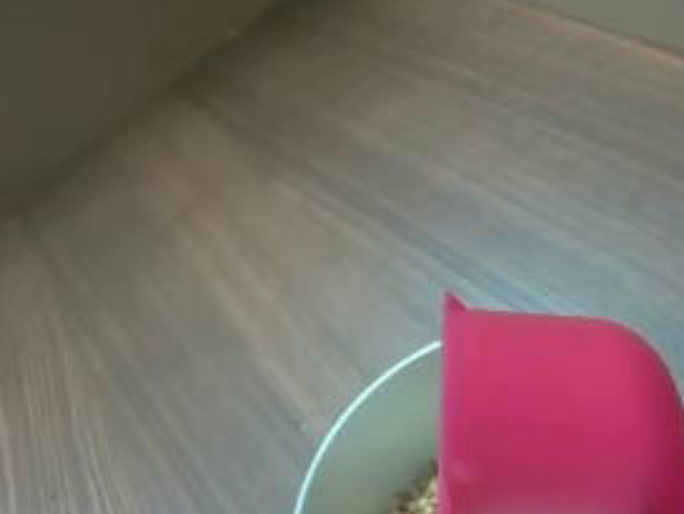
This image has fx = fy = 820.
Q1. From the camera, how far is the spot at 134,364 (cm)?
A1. 65.2 centimetres

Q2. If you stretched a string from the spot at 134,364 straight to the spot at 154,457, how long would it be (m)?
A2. 0.104 metres

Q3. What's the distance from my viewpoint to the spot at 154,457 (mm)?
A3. 569 millimetres

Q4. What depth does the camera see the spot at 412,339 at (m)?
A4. 0.523 metres

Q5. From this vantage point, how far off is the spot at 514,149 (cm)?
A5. 60.6 centimetres

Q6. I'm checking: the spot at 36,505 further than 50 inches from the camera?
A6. Nope

